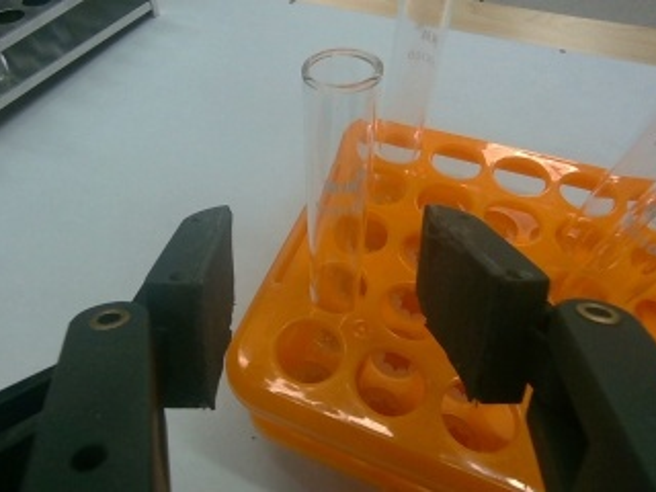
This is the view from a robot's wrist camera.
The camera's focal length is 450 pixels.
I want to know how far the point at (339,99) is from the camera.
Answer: approx. 8.3 cm
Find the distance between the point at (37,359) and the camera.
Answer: approx. 16.4 cm
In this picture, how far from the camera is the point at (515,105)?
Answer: approx. 27.3 cm
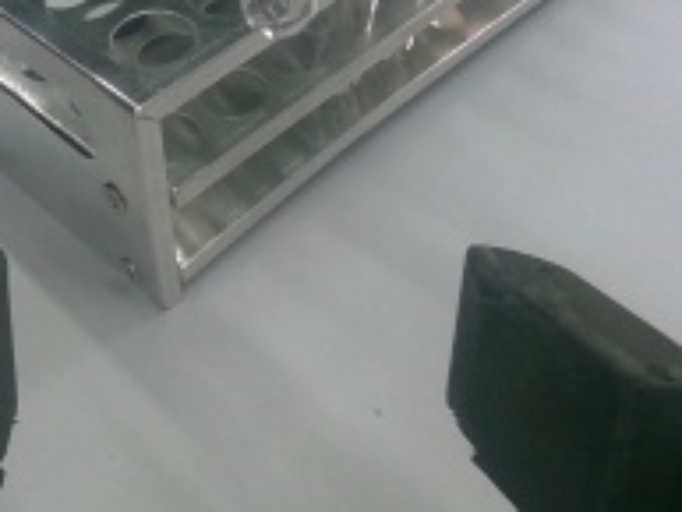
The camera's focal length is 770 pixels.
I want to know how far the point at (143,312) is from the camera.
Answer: approx. 20.8 cm
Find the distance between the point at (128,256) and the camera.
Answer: approx. 20.2 cm
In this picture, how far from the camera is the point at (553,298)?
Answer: approx. 9.2 cm
